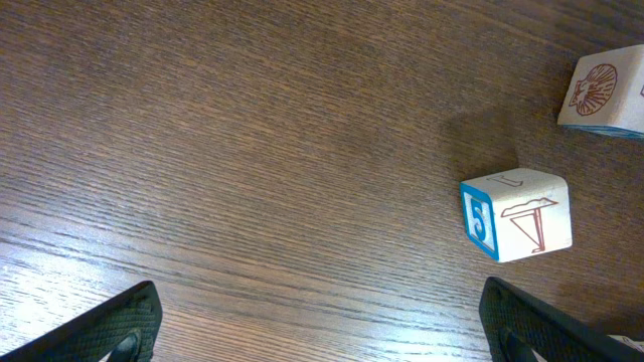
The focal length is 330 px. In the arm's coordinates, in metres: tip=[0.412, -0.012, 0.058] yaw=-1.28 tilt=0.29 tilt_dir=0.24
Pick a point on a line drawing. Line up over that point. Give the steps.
Line drawing: pixel (524, 210)
Where the gripper would land: (319, 227)
Gap right in the image ≈ 0.081 m
Gap up in the image ≈ 0.016 m
Image right, in the arm's axes = (cos(yaw), sin(yaw)) = (cos(-1.28), sin(-1.28)) = (0.287, -0.958)
Image up, in the arm's axes = (-sin(yaw), cos(yaw)) = (0.958, 0.287)
Move = gap right × image right + gap up × image up = 0.081 × (0.287, -0.958) + 0.016 × (0.958, 0.287) = (0.039, -0.073) m
Goal = tip + move = (0.412, -0.012) + (0.039, -0.073) = (0.451, -0.085) m
Distance to move = √(0.039² + (-0.073)²) = 0.083 m
Lined up before moving (within 0.02 m)? 0.083 ≥ 0.02, so no
